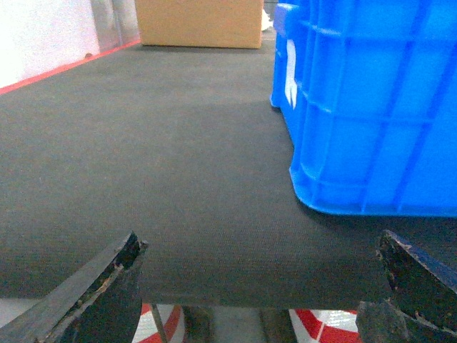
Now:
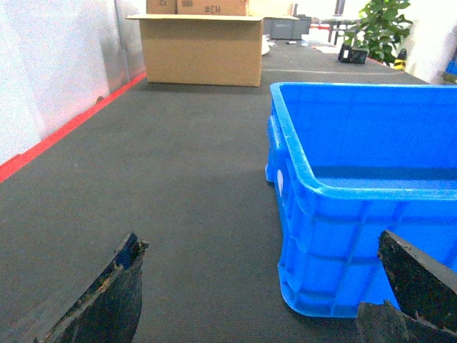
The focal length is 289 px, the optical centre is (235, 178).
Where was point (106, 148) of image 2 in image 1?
[90, 86]
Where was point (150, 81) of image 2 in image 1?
[144, 44]
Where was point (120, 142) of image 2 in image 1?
[106, 82]
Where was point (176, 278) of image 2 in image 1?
[162, 183]
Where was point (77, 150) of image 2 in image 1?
[57, 87]
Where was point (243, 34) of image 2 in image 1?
out of view
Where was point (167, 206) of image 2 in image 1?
[155, 127]
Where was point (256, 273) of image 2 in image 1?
[262, 179]
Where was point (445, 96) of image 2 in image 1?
out of view
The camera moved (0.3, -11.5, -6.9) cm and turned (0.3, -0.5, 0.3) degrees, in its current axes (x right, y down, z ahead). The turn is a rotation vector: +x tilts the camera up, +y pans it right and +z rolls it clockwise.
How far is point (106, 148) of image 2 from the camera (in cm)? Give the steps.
In image 1: (90, 86)
Lens distortion: small
Without the rotation = (90, 86) rotated by (-0.3, 0.5, -0.3) degrees = (93, 89)
Shift in y = 89 - 148 = -59 px
Pixels from centre = 89 - 178 = -89 px
Depth = (focal length * move down - pixels from centre * move ahead) / shift = (289 * (-11.5) - (-89) * (-6.9)) / (-59) = (-3323.5 - 614.1) / (-59) = -3937.6 / (-59) = 66.7 cm
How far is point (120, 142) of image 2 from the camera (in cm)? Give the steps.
In image 1: (106, 82)
Lens distortion: small
Without the rotation = (106, 82) rotated by (-0.3, 0.5, -0.3) degrees = (109, 85)
Shift in y = 85 - 142 = -57 px
Pixels from centre = 85 - 178 = -93 px
Depth = (focal length * move down - pixels from centre * move ahead) / shift = (289 * (-11.5) - (-93) * (-6.9)) / (-57) = (-3323.5 - 641.7) / (-57) = -3965.2 / (-57) = 69.6 cm
